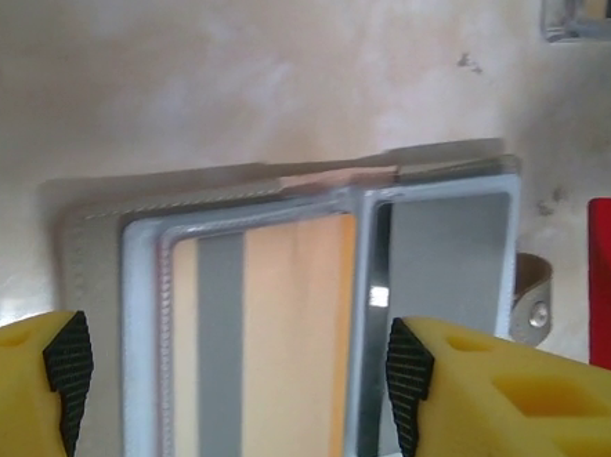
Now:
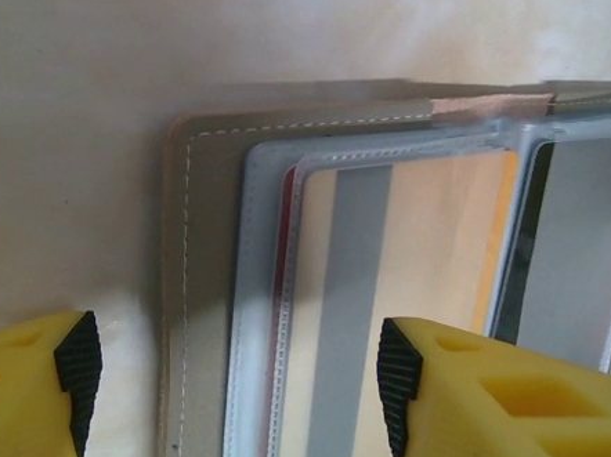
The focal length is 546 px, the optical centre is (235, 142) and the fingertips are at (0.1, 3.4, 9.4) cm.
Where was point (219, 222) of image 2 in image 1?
[105, 285]
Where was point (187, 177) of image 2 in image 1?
[78, 251]
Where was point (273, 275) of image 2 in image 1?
[153, 325]
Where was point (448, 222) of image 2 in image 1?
[300, 275]
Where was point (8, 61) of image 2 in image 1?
out of view
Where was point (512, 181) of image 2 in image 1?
[354, 237]
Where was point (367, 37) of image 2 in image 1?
[224, 134]
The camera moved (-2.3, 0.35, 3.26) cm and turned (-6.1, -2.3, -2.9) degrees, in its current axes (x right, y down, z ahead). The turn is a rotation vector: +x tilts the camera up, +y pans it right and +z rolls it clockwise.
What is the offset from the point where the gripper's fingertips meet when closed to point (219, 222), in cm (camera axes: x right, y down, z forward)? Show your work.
Match in image 1: (105, 285)
Lens distortion: small
Corrected for the turn = (105, 285) rotated by (6.1, 2.3, 2.9) degrees = (125, 217)
Parallax in x = 125 − 219 = -94 px
Pixels from centre = 125 − 235 = -110 px
Depth = (focal length × move right − pixels from centre × move ahead) / parallax = (546 × (-2.3) − (-110) × 3.26) / (-94) = (-1255.8 − (-358.6)) / (-94) = -897.2 / (-94) = 9.5 cm
Right of the camera = (x − centre x) × depth / focal length = (219 − 235) × 9.5 / 546 = -0.3 cm
Down from the camera = (y − centre y) × depth / focal length = (222 − 142) × 9.5 / 546 = 1.4 cm
Offset = (right, down, depth) − fingertips = (-0.3, 1.4, 9.5) − (0.1, 3.4, 9.4) = (-0.4, -2.0, 0.1) cm
Between the fingers? maybe
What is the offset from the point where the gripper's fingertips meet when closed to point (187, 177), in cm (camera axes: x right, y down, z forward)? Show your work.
Match in image 1: (78, 251)
Lens distortion: small
Corrected for the turn = (78, 251) rotated by (6.1, 2.3, 2.9) degrees = (100, 183)
Parallax in x = 100 − 187 = -87 px
Pixels from centre = 100 − 235 = -135 px
Depth = (focal length × move right − pixels from centre × move ahead) / parallax = (546 × (-2.3) − (-135) × 3.26) / (-87) = (-1255.8 − (-440.1)) / (-87) = -815.7 / (-87) = 9.4 cm
Right of the camera = (x − centre x) × depth / focal length = (187 − 235) × 9.4 / 546 = -0.8 cm
Down from the camera = (y − centre y) × depth / focal length = (177 − 142) × 9.4 / 546 = 0.6 cm
Offset = (right, down, depth) − fingertips = (-0.8, 0.6, 9.4) − (0.1, 3.4, 9.4) = (-0.9, -2.8, 0.0) cm
Between the fingers? no
